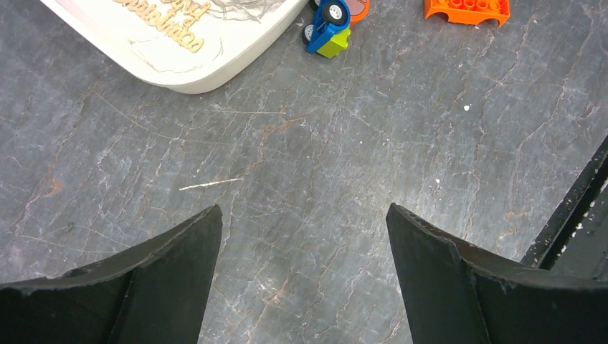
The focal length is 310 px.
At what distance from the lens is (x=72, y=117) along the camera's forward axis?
0.345 m

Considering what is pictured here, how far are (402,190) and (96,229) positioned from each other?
332mm

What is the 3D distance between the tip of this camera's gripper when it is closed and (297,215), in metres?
0.190

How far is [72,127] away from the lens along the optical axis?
34.3cm

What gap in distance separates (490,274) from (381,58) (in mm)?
350

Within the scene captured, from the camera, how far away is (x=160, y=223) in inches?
12.94

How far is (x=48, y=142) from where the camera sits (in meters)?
0.339

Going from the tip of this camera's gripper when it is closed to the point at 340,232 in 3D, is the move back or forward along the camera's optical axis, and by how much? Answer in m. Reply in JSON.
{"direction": "forward", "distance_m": 0.186}

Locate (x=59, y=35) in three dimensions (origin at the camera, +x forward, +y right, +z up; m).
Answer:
(0.362, -0.294, 0.163)

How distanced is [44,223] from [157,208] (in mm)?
118

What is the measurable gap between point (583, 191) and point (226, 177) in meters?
0.411

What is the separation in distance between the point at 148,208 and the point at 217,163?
0.088 m

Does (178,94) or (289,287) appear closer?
(289,287)

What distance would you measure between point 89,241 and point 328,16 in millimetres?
341

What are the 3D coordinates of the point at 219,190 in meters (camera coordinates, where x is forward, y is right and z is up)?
(0.338, -0.098, -0.018)

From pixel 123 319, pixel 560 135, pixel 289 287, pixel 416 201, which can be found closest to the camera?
pixel 123 319

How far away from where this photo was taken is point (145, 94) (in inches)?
13.93

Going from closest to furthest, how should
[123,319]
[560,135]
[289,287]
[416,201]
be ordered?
[123,319]
[289,287]
[416,201]
[560,135]

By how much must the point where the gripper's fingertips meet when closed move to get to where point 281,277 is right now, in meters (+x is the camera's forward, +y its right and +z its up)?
(0.175, -0.027, -0.091)

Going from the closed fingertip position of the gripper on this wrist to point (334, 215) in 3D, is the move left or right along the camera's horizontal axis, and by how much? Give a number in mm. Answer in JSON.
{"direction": "right", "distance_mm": 30}

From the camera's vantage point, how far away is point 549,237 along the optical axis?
34.6 centimetres

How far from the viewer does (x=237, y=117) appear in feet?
1.160

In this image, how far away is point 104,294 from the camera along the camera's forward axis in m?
0.062

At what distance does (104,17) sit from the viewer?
36.5 cm

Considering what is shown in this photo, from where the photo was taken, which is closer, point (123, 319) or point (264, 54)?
point (123, 319)

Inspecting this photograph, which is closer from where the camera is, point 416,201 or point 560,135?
point 416,201

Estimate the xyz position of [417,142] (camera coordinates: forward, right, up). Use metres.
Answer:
(0.358, 0.125, 0.036)
